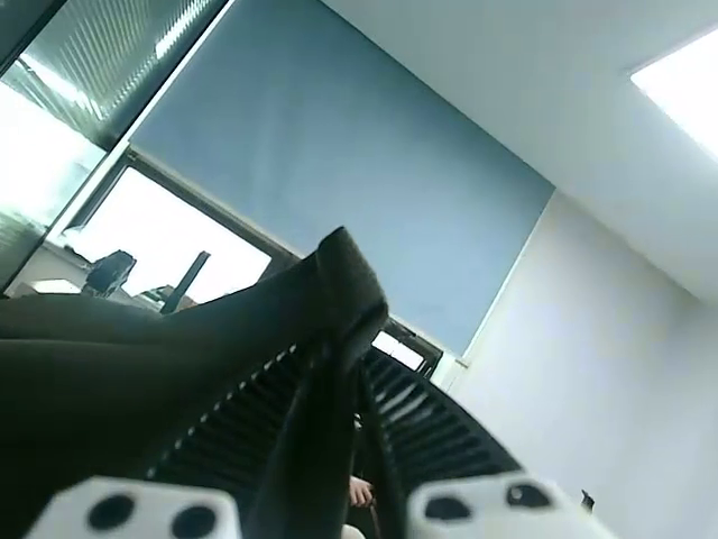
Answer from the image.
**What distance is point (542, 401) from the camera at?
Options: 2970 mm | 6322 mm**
2970 mm

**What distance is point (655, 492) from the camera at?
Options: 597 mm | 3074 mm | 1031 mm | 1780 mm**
3074 mm

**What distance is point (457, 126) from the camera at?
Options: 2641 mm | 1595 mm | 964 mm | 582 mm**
2641 mm

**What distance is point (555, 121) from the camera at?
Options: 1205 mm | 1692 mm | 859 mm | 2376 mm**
2376 mm

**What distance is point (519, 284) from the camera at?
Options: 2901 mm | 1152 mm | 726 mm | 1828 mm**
2901 mm

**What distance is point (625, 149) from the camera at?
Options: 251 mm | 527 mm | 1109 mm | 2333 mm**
2333 mm

